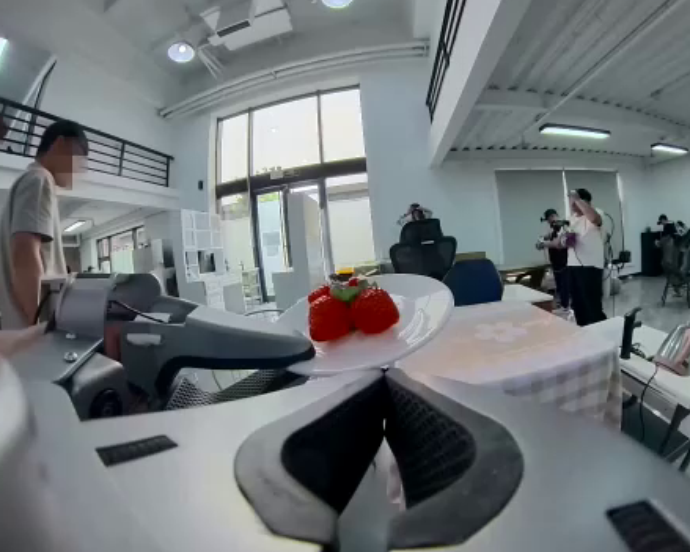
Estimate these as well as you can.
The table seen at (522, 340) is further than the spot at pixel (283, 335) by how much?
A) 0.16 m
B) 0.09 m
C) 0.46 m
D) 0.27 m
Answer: C
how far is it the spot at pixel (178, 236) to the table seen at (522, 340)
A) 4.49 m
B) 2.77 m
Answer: A
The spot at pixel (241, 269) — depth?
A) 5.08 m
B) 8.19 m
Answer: A
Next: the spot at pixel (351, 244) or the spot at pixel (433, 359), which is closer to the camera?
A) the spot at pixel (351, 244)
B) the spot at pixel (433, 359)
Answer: B
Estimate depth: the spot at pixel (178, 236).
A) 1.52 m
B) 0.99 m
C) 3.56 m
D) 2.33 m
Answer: C
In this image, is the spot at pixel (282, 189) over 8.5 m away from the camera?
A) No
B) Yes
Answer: A
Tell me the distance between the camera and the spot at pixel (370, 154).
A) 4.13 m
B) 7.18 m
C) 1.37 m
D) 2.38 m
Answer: A
